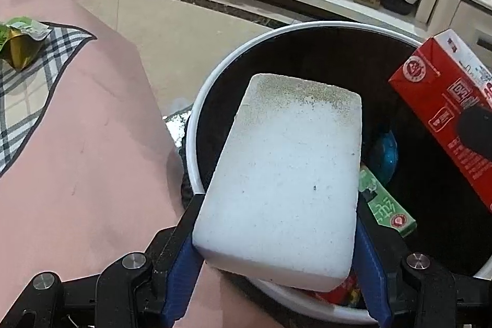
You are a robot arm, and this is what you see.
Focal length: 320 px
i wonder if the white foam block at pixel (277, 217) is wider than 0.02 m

yes

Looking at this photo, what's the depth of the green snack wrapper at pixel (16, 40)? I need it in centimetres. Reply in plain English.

Looking through the camera, the green snack wrapper at pixel (16, 40) is about 19.8 cm away.

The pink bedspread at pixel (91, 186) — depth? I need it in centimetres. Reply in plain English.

The estimated depth of the pink bedspread at pixel (91, 186) from the camera is 16.7 cm.

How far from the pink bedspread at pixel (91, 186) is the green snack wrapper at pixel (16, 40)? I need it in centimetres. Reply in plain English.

The estimated distance from the pink bedspread at pixel (91, 186) to the green snack wrapper at pixel (16, 40) is 15.3 cm.

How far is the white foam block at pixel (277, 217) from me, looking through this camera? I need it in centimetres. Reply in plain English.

The distance between the lens and the white foam block at pixel (277, 217) is 9.1 cm.

